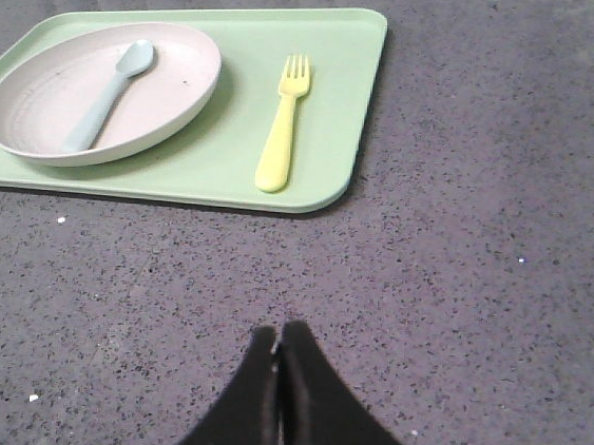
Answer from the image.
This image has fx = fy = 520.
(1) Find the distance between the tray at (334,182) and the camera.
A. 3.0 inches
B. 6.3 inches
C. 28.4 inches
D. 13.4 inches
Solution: D
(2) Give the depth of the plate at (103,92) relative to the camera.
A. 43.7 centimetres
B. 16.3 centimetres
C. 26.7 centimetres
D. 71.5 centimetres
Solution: A
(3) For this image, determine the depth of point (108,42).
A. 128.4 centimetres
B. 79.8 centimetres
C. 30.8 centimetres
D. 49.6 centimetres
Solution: D
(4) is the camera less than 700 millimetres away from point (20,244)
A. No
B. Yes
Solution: B
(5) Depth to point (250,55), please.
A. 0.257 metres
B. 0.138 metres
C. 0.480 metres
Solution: C
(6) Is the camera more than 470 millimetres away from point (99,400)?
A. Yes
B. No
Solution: B
